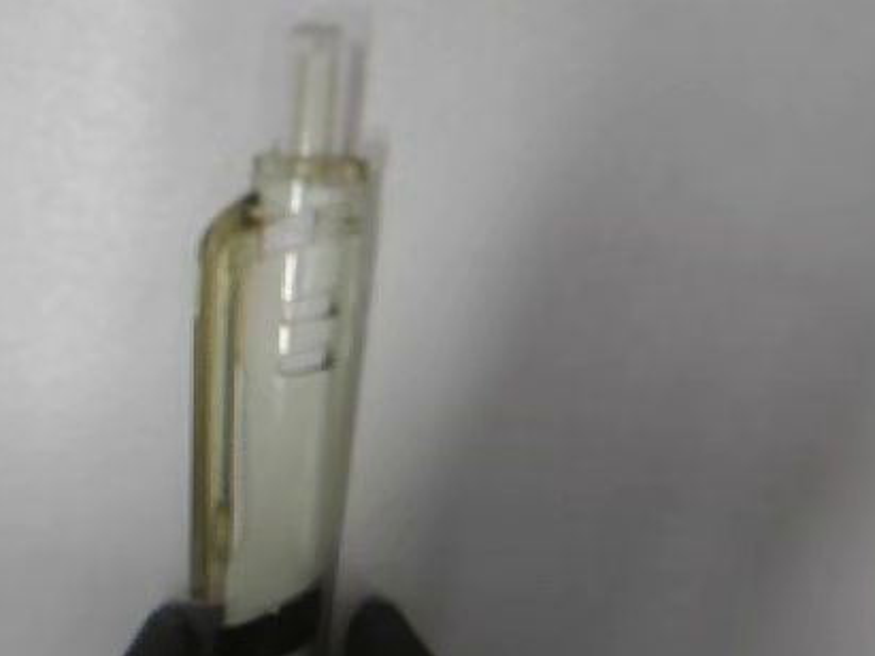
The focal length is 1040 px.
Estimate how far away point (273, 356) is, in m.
0.096
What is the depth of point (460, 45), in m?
0.091
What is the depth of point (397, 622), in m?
0.111
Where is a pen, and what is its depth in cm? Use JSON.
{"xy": [286, 486], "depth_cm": 10.1}
